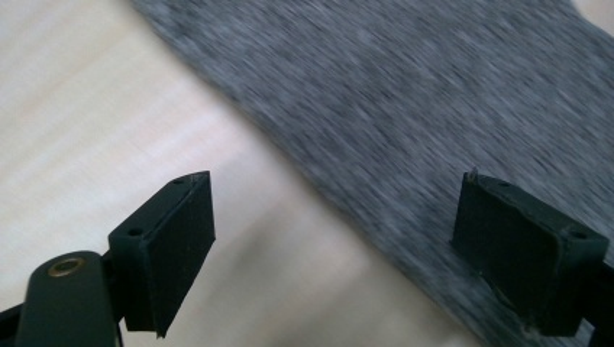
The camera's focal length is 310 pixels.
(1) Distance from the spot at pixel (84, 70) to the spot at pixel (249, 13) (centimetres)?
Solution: 8.0cm
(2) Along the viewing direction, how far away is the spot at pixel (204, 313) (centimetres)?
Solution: 11.1cm
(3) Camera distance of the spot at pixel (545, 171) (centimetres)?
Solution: 12.2cm
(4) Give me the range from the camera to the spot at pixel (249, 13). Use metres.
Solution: 0.145m
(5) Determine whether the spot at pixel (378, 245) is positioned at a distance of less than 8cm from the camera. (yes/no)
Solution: no
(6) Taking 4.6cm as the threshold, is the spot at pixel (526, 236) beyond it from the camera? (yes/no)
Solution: yes
